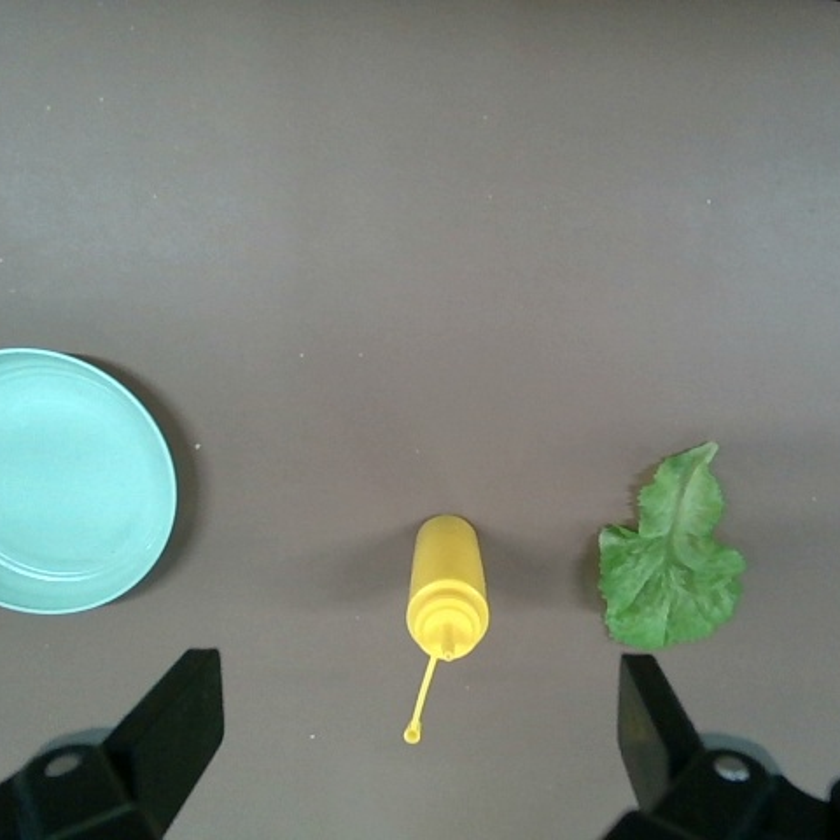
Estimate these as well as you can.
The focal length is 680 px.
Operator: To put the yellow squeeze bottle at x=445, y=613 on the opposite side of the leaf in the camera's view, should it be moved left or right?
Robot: right
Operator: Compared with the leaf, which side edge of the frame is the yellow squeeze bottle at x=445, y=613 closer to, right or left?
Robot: left
